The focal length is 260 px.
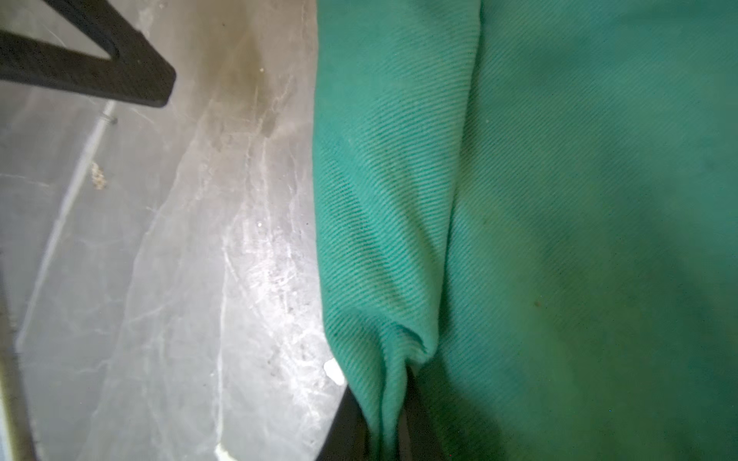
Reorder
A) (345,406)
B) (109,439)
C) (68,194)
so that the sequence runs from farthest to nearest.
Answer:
(68,194), (109,439), (345,406)

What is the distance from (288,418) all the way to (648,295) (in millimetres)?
140

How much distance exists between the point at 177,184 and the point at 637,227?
19.4cm

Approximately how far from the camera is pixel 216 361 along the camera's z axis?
0.11m

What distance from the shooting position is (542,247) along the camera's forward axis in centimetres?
9.3

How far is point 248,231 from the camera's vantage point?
0.12 m

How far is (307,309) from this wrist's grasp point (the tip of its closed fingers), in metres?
0.04

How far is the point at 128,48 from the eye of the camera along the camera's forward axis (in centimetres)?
8.3

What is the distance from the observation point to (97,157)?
5.26 inches

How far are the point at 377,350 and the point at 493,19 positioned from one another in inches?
4.79

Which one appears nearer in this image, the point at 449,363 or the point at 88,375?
the point at 449,363

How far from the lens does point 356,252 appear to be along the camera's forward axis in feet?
0.27

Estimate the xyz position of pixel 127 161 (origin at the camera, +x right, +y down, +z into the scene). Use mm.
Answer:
(-125, -33, 131)

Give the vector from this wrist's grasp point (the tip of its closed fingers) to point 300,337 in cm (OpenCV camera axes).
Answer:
(-3.1, -0.8, 1.5)

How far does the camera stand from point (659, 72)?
95 mm

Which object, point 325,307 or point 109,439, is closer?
point 325,307

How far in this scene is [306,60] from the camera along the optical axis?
13.0 centimetres

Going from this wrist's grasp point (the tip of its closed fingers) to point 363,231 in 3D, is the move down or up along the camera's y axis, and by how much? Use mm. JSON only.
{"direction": "up", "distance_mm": 51}

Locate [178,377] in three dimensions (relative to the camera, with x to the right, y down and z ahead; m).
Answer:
(-0.085, 0.060, 0.113)

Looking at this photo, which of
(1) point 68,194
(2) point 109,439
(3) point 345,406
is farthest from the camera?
(1) point 68,194

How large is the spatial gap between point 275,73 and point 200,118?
0.04 m

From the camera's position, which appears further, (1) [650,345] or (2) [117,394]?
(2) [117,394]

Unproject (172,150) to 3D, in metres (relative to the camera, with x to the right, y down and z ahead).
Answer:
(-0.101, -0.038, 0.130)

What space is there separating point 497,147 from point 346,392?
9.4 centimetres

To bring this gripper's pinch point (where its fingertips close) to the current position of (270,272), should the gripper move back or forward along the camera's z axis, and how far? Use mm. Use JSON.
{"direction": "forward", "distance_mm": 21}

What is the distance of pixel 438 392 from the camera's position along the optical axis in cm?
8.7

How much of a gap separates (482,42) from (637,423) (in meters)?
0.14
